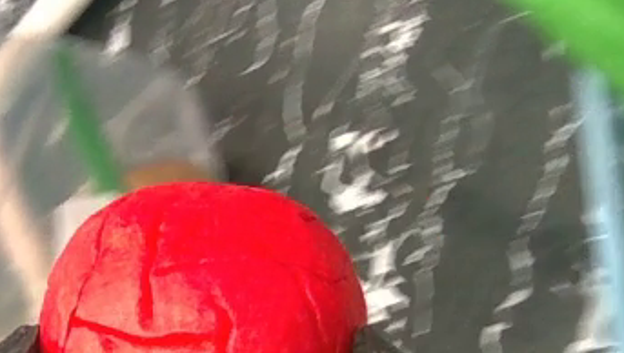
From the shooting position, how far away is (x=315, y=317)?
12.8 cm

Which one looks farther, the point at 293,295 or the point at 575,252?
the point at 575,252

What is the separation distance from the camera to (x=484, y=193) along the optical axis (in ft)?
1.225

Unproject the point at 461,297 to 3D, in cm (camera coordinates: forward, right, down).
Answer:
(37.9, 6.9, 5.7)

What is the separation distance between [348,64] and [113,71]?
118mm

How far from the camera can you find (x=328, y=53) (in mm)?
417

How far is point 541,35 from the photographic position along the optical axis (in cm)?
36.2

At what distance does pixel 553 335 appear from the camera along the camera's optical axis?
35.7 cm

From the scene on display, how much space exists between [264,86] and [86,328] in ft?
1.066

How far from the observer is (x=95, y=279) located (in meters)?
0.123

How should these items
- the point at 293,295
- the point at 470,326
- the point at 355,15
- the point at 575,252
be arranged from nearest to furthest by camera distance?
the point at 293,295 → the point at 575,252 → the point at 470,326 → the point at 355,15

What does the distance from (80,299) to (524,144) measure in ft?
0.908

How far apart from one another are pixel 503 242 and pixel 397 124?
0.076 meters

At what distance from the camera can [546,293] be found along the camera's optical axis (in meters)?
0.359

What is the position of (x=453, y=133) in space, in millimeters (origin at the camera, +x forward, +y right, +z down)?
(381, 64, -19)

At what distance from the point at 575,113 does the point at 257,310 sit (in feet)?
0.868

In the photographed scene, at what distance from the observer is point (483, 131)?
1.228 feet

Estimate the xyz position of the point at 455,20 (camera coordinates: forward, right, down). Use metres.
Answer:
(0.382, 0.065, -0.071)

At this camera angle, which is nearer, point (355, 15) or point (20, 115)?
point (20, 115)

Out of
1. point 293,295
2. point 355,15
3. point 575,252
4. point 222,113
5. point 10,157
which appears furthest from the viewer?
point 222,113

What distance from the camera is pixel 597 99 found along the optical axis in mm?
268

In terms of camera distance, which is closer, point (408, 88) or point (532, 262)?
point (532, 262)
